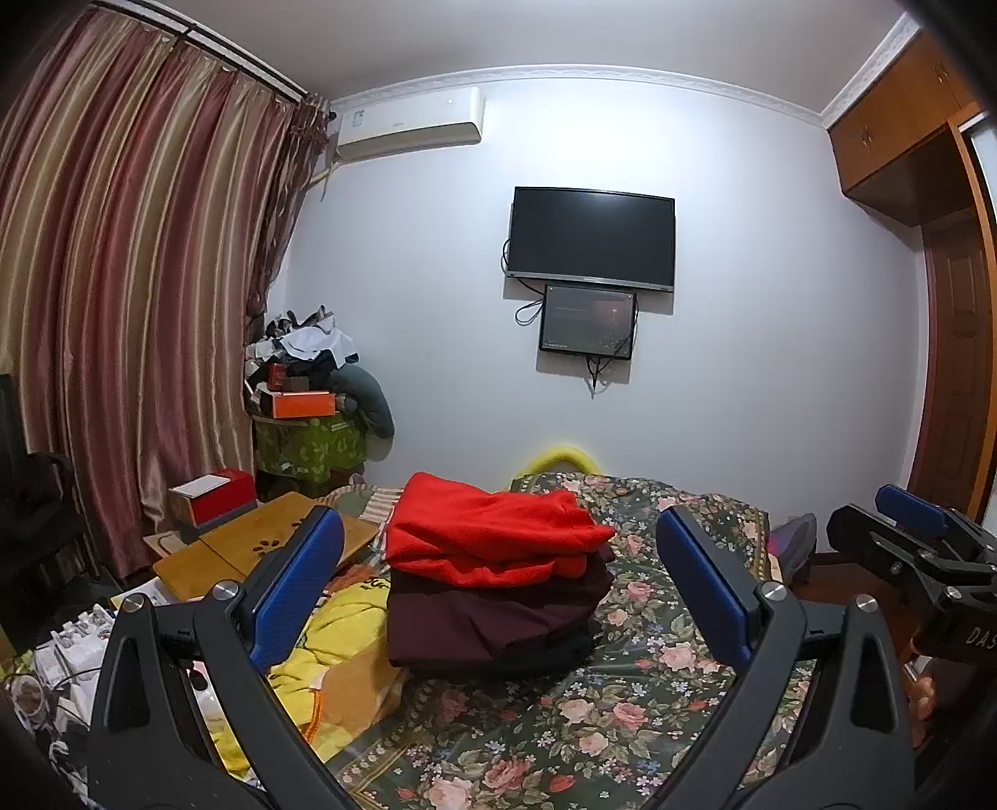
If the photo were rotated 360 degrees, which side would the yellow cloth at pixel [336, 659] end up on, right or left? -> left
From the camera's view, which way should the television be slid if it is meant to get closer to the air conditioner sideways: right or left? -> left
